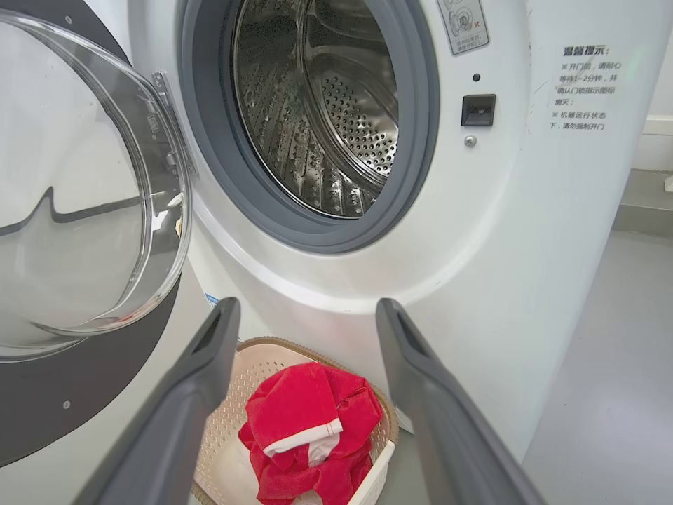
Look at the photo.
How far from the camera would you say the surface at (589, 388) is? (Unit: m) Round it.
The surface at (589, 388) sits about 0.60 m away.
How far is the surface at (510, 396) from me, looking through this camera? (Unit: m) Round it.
Roughly 0.37 m from the viewpoint.
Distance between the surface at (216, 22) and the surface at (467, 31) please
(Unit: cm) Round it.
roughly 29 cm
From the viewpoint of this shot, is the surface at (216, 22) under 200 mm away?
no
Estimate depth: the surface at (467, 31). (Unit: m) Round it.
Somewhere near 0.25 m.
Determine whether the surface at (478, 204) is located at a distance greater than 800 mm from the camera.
no
